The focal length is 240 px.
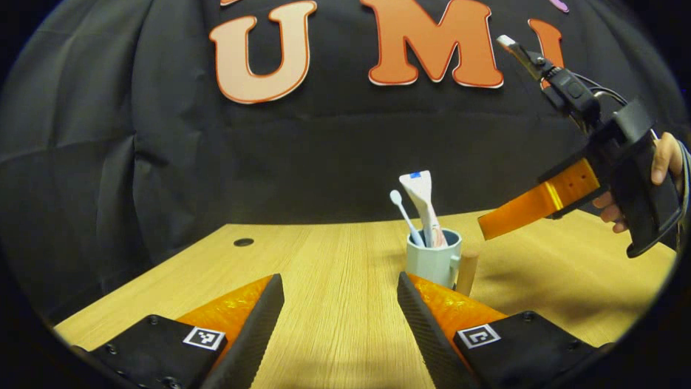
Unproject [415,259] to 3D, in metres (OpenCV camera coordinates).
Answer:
(0.099, 0.106, 0.312)

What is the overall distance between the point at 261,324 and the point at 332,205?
534 mm

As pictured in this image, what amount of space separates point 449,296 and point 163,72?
760mm

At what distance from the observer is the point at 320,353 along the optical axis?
229 mm

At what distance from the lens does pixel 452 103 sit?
504mm

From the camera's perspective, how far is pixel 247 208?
2.073 feet

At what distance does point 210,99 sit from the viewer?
50.8 centimetres

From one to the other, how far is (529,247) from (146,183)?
96.9 cm

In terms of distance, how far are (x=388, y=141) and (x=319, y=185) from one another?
214 mm

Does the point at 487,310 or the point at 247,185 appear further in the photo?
the point at 247,185

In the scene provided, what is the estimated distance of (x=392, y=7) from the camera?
0.39 meters

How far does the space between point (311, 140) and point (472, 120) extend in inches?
16.60

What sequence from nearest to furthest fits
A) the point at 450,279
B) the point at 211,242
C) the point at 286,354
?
the point at 286,354
the point at 450,279
the point at 211,242

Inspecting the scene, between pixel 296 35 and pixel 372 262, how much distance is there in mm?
608

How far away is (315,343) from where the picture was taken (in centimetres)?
24.7

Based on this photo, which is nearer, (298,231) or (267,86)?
(267,86)

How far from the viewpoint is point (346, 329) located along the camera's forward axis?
10.82 inches

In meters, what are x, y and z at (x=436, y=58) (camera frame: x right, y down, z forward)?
(0.223, -0.364, 0.447)

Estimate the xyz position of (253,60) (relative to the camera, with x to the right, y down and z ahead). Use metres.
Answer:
(-0.225, -0.370, 0.461)

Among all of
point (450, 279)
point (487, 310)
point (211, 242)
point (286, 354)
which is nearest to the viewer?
point (487, 310)

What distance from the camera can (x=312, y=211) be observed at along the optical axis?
63.6 cm

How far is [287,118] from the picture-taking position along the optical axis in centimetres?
52.7

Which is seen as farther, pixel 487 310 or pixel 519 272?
pixel 519 272
